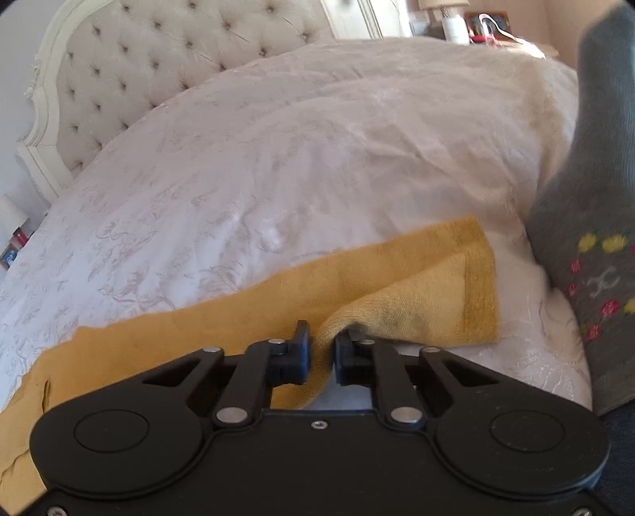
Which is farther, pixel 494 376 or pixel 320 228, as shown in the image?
pixel 320 228

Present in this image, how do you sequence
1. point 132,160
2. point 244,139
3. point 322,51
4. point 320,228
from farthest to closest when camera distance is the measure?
point 132,160 > point 322,51 > point 244,139 > point 320,228

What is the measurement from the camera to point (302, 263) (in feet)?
0.64

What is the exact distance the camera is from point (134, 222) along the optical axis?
0.39m

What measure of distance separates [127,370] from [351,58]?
2.221ft

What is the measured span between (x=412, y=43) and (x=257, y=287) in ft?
2.13

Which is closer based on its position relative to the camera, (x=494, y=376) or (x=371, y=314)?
(x=494, y=376)

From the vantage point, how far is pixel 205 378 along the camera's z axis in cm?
7.2

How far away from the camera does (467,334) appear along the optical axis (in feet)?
0.40

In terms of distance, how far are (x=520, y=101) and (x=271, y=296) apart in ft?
1.10

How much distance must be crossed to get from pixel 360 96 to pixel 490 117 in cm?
20.3

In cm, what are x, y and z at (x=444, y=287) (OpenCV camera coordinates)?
(5.9, 1.2, 13.4)

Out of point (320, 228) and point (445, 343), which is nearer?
point (445, 343)

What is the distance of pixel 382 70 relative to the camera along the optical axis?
461 mm

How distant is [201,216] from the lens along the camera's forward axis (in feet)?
1.01

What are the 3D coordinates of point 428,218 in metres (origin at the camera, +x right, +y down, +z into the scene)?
(0.070, -0.029, 0.186)

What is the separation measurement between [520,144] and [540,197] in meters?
0.08

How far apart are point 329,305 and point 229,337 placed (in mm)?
69

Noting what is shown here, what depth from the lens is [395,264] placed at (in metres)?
0.17

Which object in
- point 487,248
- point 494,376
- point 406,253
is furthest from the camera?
point 406,253

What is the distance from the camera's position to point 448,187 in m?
0.20

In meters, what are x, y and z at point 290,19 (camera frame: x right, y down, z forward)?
(-0.109, -0.843, 0.769)

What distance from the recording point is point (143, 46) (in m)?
0.71
